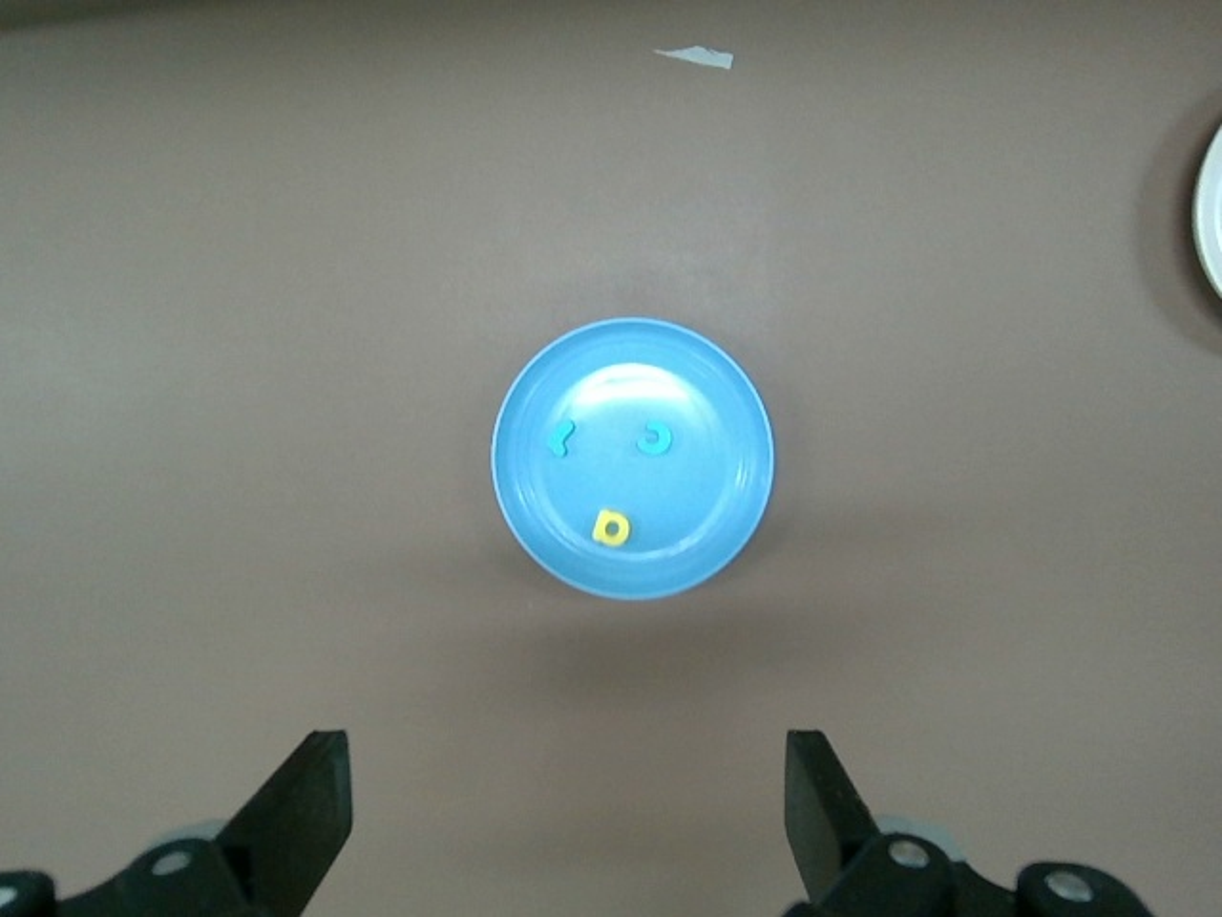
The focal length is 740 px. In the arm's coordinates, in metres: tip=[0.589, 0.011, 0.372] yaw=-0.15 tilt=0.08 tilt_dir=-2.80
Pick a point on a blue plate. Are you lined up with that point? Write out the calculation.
Blue plate: pixel (634, 434)
Spot straight below the gripper: (639, 486)
Error right in the picture ≈ -0.003 m
Error up in the picture ≈ 0.038 m
Picture right, in the arm's axes = (cos(yaw), sin(yaw)) = (cos(-0.15), sin(-0.15)) = (0.989, -0.149)
Picture up, in the arm's axes = (-sin(yaw), cos(yaw)) = (0.149, 0.989)
Move = error right * picture right + error up * picture up = -0.003 * (0.989, -0.149) + 0.038 * (0.149, 0.989) = (0.003, 0.038) m
Goal = tip + move = (0.589, 0.011) + (0.003, 0.038) = (0.592, 0.049) m
Distance to move = sqrt(0.003^2 + 0.038^2) = 0.038 m
Lined up (within 0.02 m)? 0.038 >= 0.02, so no
